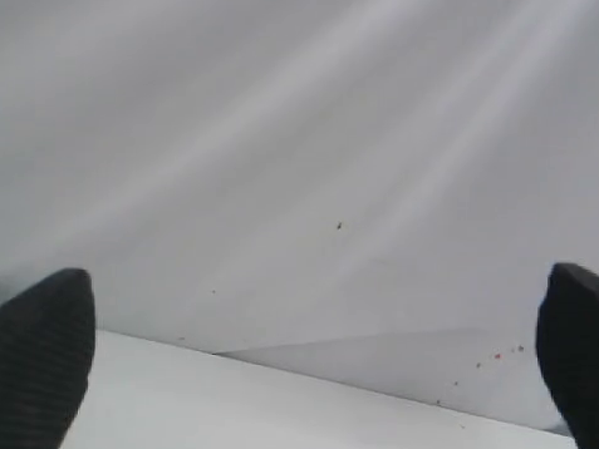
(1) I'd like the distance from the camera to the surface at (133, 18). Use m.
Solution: 0.596
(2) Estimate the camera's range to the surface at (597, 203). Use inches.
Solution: 27.3
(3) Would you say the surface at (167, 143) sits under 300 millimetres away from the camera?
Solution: no
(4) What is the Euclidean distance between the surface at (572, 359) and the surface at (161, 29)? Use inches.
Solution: 22.4
